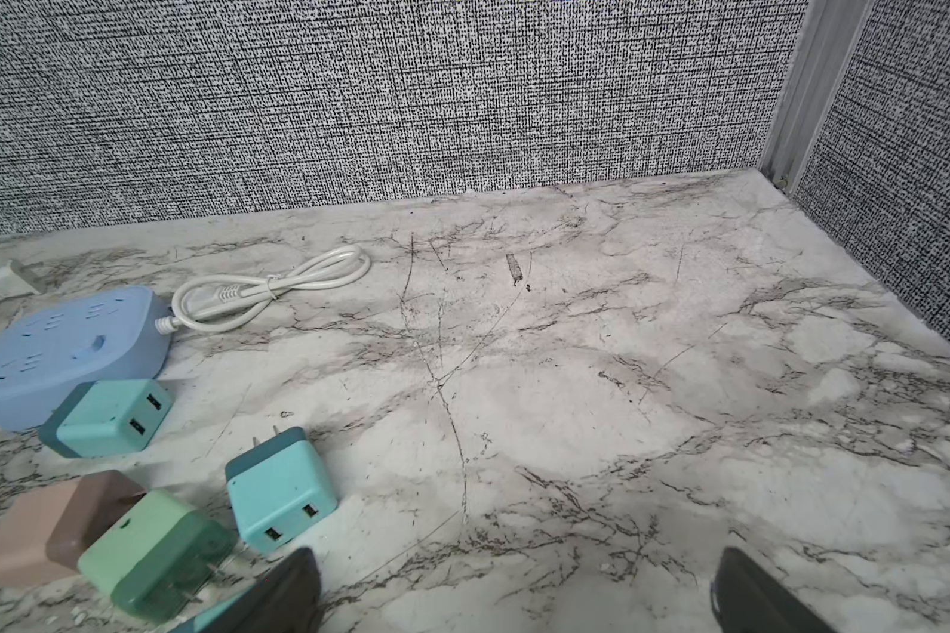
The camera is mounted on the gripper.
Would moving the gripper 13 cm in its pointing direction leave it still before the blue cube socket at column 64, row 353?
yes
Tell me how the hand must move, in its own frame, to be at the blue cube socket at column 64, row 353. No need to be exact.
The TCP reaches the blue cube socket at column 64, row 353 after a tool-frame translation of 30 cm left, 4 cm down and 18 cm forward.
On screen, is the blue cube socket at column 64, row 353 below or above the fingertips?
In the picture, the blue cube socket at column 64, row 353 is above the fingertips.
